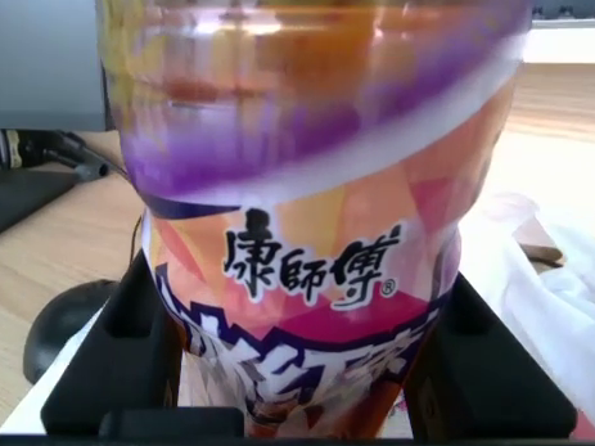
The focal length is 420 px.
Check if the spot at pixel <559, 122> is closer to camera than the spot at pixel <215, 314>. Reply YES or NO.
NO.
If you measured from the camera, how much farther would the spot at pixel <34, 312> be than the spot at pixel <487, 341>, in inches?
8.3
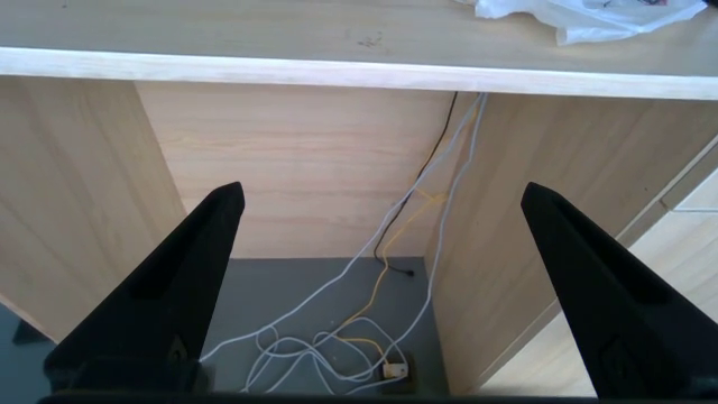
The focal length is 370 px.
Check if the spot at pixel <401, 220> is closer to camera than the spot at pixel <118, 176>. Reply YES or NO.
NO.
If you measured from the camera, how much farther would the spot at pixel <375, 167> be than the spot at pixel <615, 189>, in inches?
19.2
